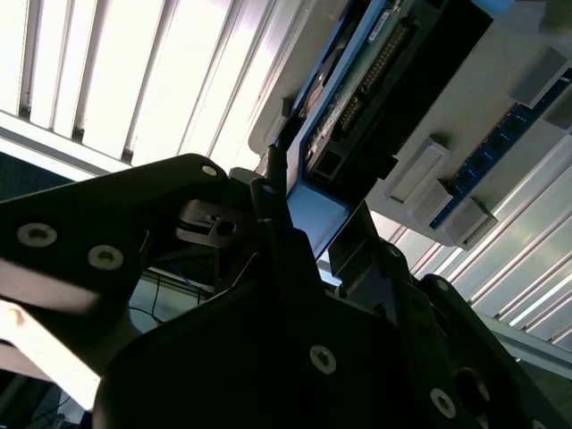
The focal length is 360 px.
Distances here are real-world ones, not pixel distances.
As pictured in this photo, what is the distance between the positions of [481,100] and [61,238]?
0.882 feet

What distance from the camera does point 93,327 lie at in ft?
0.22

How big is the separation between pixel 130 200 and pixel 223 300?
33mm

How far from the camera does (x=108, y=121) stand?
0.889 ft

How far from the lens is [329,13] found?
22.1 centimetres

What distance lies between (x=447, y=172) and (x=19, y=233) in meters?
0.28

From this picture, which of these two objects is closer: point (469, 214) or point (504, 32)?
point (504, 32)

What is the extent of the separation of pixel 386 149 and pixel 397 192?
174mm

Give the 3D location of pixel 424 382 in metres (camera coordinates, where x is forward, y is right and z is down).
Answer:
(0.071, 0.028, 0.035)

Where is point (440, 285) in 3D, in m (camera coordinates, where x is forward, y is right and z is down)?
(0.119, 0.053, 0.025)

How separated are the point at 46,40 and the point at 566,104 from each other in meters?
0.36

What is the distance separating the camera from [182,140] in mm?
278

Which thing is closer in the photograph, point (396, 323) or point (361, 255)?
point (396, 323)

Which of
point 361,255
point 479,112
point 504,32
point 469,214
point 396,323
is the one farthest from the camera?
point 469,214

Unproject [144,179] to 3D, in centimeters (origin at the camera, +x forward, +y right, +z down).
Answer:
(9.5, -3.8, -0.9)

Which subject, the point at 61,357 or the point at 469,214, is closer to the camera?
the point at 61,357

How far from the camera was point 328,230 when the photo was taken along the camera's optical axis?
129mm

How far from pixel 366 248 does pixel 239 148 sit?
17.9cm

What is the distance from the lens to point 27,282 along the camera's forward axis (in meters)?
0.06

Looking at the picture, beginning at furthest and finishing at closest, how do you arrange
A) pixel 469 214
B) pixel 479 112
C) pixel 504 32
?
pixel 469 214 → pixel 479 112 → pixel 504 32

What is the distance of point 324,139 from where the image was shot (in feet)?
0.39

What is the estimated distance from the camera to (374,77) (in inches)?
4.16

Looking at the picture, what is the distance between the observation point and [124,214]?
8.1 centimetres
